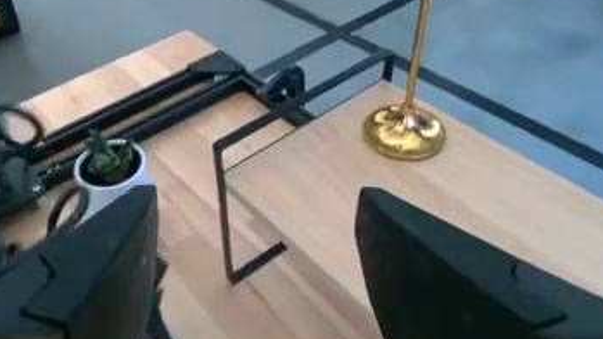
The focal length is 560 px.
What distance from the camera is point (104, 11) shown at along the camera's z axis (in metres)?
2.651

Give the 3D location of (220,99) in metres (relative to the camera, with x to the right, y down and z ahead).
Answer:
(-0.113, -0.097, 0.760)

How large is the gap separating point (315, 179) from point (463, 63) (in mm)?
2019

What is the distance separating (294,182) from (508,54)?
2.136 meters

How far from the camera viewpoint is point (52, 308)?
0.059 m

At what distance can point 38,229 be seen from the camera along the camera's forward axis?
592 mm

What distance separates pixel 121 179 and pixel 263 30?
2.060m

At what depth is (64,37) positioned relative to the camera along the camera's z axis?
2.471 metres

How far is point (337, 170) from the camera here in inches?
18.24

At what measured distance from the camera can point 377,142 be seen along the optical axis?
1.575ft

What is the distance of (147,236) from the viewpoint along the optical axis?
3.66 inches

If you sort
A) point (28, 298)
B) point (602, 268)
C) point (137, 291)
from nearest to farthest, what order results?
point (28, 298)
point (137, 291)
point (602, 268)

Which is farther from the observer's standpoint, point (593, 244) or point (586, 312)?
point (593, 244)

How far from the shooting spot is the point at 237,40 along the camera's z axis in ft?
8.049

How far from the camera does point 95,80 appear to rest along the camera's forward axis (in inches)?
31.02

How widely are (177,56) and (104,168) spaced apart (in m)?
0.326

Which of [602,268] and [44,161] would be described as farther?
[44,161]

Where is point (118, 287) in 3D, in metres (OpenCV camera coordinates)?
(-0.025, 0.016, 0.076)

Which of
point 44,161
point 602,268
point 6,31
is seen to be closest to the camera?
point 602,268

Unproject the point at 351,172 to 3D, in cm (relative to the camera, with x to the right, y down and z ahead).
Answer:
(3.8, 0.1, 46.2)

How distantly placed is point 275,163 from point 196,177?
8.56 inches

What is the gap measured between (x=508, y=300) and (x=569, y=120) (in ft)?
7.207

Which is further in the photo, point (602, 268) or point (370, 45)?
point (370, 45)
